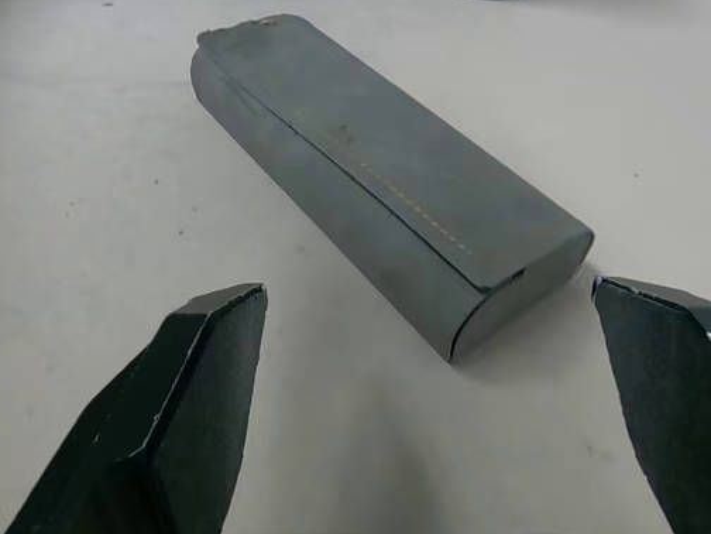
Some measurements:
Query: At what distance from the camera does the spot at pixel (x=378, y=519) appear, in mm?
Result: 120
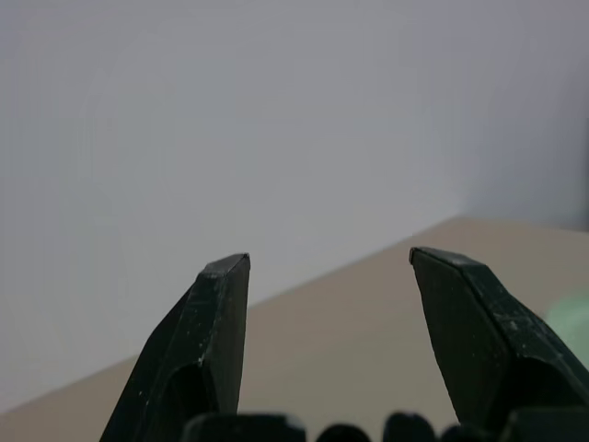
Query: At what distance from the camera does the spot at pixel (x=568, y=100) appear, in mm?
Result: 854
